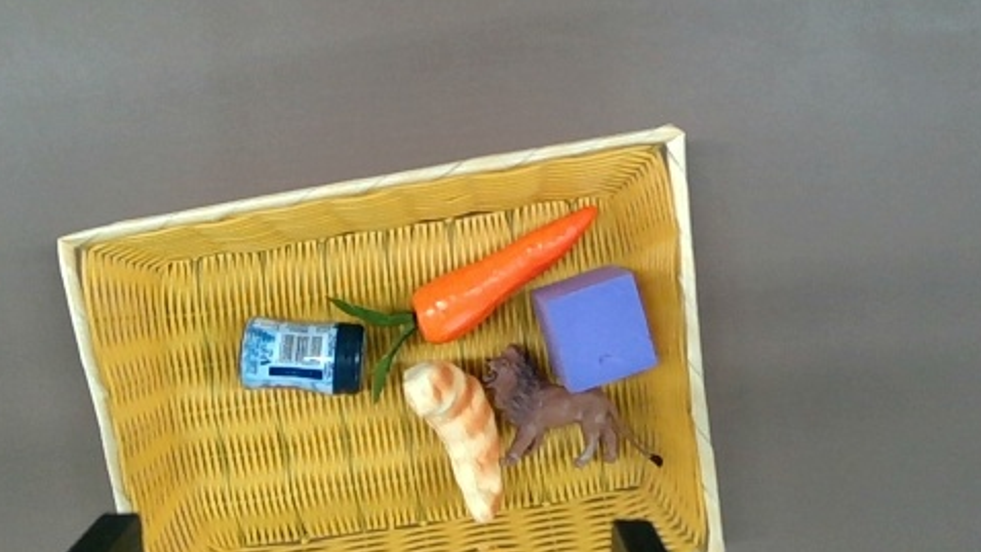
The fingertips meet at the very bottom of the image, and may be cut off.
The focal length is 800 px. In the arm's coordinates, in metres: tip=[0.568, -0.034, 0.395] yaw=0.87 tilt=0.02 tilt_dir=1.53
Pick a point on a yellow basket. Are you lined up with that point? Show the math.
Yellow basket: pixel (374, 189)
Where the gripper would land: (408, 276)
Error right in the picture ≈ -0.019 m
Error up in the picture ≈ 0.061 m
Picture right, in the arm's axes = (cos(yaw), sin(yaw)) = (cos(0.87), sin(0.87)) = (0.645, 0.764)
Picture up, in the arm's axes = (-sin(yaw), cos(yaw)) = (-0.764, 0.645)
Move = error right × picture right + error up × picture up = -0.019 × (0.645, 0.764) + 0.061 × (-0.764, 0.645) = (-0.059, 0.025) m
Target = tip + move = (0.568, -0.034) + (-0.059, 0.025) = (0.509, -0.009) m
Distance to move = √((-0.059)² + 0.025²) = 0.064 m
Lined up (within 0.02 m)? 0.064 ≥ 0.02, so no
